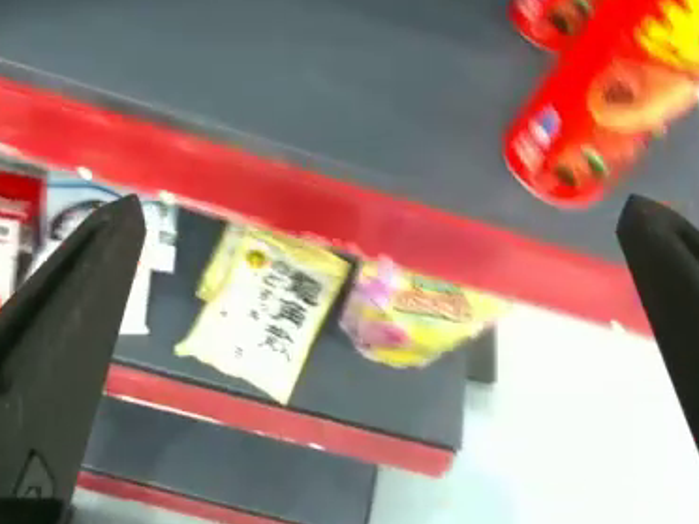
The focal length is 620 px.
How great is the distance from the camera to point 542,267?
0.349 m

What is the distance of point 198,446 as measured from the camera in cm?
103.3

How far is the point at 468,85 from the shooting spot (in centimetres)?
39.0

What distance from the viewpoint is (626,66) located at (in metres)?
0.279

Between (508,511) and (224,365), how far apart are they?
0.805 metres

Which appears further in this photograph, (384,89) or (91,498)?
(91,498)

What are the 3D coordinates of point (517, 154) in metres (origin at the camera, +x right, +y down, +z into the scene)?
(0.096, -0.061, 0.350)

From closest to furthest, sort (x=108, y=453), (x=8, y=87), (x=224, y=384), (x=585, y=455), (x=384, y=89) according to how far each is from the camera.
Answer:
1. (x=8, y=87)
2. (x=384, y=89)
3. (x=224, y=384)
4. (x=108, y=453)
5. (x=585, y=455)

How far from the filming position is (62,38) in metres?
0.327

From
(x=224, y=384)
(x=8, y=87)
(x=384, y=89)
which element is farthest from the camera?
(x=224, y=384)

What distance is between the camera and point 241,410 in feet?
2.271

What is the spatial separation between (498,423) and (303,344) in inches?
29.02

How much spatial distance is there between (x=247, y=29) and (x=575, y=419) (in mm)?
1229

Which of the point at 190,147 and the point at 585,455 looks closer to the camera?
the point at 190,147

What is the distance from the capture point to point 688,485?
1360mm

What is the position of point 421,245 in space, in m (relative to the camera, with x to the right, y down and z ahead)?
(0.041, -0.009, 0.344)

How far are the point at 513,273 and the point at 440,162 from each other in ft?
0.248

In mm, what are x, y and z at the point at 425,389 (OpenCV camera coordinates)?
(92, 153, 744)

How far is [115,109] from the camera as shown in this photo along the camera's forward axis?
31.5 centimetres

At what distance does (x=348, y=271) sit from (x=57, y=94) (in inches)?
20.15

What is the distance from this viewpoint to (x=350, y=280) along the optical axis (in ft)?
2.593

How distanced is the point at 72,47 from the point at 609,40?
0.273 meters

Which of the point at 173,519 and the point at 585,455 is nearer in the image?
the point at 173,519
